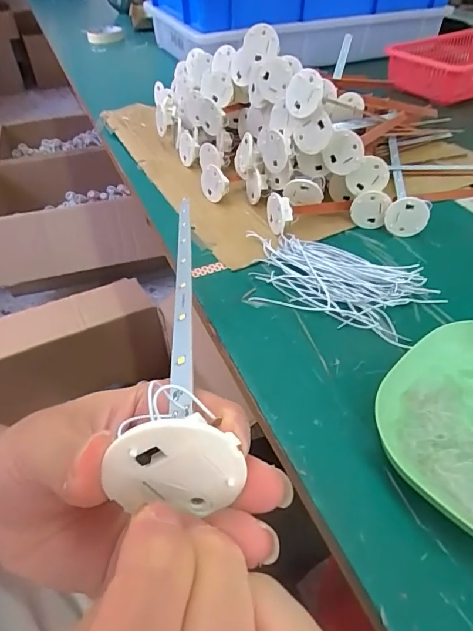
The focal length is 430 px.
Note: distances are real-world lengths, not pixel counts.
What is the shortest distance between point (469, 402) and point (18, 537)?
264 mm

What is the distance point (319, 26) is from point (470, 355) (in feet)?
2.590

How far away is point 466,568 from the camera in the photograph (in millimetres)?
214

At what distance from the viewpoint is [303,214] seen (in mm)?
437

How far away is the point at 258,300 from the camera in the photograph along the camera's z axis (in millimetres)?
364

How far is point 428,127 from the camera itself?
1.958 feet

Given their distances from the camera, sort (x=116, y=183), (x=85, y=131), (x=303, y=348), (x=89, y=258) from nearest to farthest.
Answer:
(x=303, y=348) → (x=89, y=258) → (x=116, y=183) → (x=85, y=131)

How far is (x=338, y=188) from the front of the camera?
1.525 feet

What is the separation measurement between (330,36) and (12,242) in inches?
44.40

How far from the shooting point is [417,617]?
20.2 cm

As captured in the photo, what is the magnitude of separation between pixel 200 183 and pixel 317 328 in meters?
0.252

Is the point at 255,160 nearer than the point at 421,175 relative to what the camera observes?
Yes

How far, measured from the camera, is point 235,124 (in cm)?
55.3

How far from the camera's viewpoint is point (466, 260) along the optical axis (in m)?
0.388

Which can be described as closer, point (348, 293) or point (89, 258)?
point (348, 293)

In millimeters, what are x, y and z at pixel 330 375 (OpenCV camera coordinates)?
(66, 42, 304)

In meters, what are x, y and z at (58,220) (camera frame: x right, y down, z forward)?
(-0.582, -0.310, 1.416)

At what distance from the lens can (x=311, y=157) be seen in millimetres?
424

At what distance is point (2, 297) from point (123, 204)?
64.9 centimetres

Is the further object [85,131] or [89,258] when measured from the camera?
[85,131]

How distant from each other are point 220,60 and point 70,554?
54.6 centimetres

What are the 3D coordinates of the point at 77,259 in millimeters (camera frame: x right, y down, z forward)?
(-533, -188, 1455)

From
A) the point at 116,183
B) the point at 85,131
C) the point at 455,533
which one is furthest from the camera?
the point at 85,131
